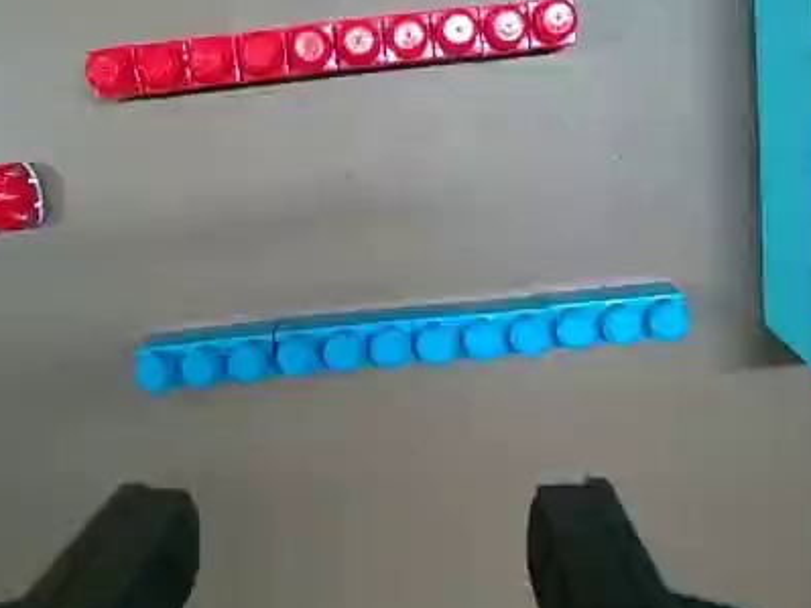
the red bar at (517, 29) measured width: 0.034m
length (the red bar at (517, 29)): 0.310m
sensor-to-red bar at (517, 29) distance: 0.492m
